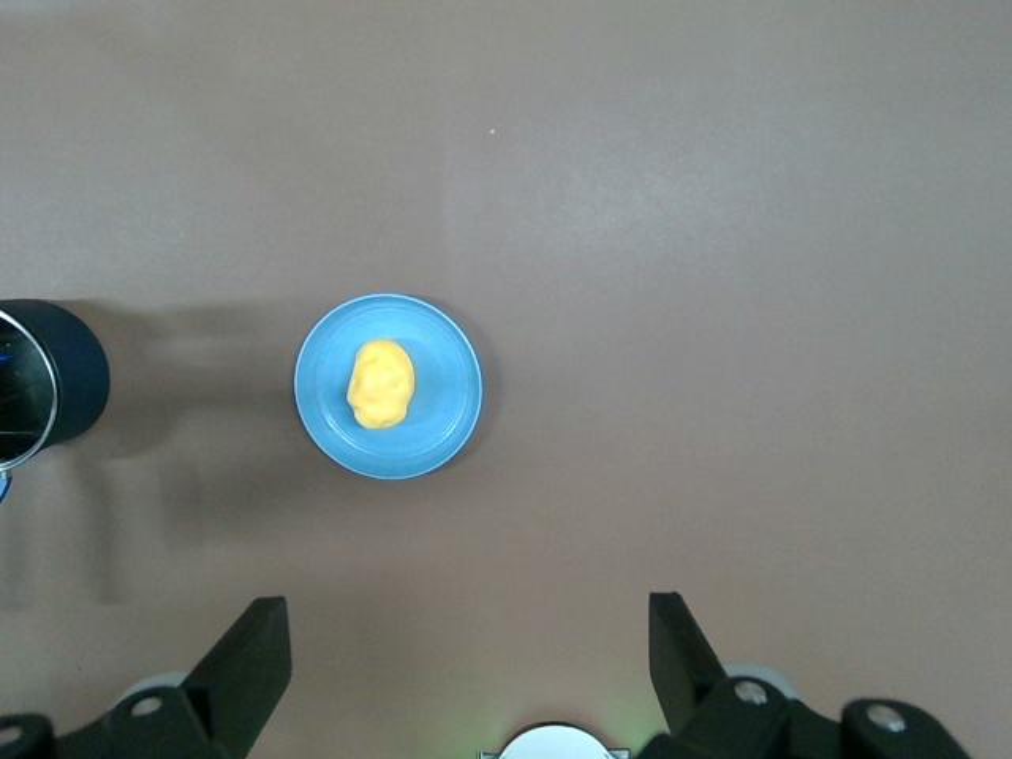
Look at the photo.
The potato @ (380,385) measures 6.3 cm across.
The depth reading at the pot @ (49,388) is 63.0 cm.
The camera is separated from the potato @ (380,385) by 60.6 cm.
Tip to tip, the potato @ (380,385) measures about 9.2 cm.
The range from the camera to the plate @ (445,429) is 66.4 cm.
